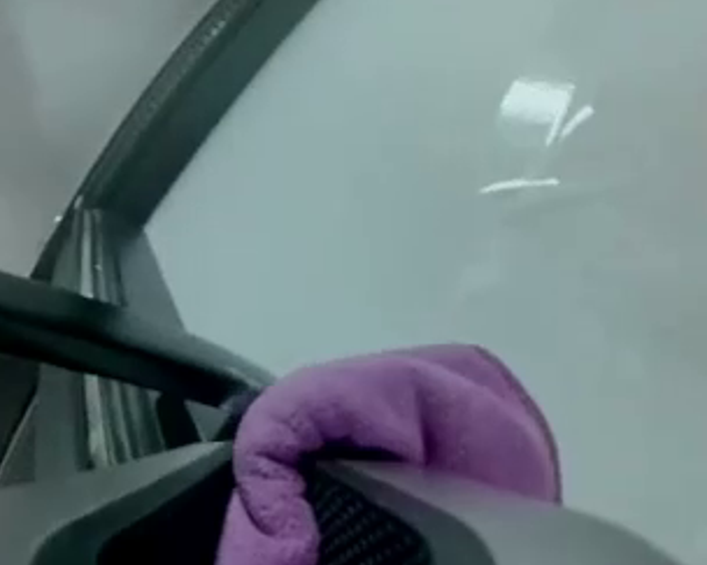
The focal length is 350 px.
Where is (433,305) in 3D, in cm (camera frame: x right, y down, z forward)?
(4.1, 1.2, 18.2)

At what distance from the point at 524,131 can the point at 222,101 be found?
36.6 centimetres

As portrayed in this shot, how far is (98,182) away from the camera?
35.7 centimetres

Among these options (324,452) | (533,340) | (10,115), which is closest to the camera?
(324,452)

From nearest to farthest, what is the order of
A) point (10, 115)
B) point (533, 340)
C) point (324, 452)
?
point (324, 452), point (533, 340), point (10, 115)

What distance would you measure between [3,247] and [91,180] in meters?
0.183

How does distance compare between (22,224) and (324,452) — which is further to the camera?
(22,224)

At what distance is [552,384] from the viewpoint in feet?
0.462

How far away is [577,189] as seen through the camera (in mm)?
162

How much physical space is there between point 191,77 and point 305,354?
1.219 ft

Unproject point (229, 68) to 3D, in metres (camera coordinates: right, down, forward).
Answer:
(-0.148, -0.274, 0.382)

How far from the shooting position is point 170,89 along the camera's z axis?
0.354 metres

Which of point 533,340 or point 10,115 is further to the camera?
point 10,115

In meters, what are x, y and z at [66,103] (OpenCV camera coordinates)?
(-0.381, -0.250, 0.343)

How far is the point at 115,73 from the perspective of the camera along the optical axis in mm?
369

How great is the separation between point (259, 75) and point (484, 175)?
1.152 feet

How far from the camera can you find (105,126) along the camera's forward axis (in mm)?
389

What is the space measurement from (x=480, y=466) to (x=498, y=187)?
144mm

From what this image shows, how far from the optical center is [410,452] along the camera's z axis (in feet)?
0.309

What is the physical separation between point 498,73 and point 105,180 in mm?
429

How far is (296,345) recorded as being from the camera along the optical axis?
0.216m

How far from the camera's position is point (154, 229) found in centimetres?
38.8

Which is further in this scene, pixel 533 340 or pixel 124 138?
pixel 124 138
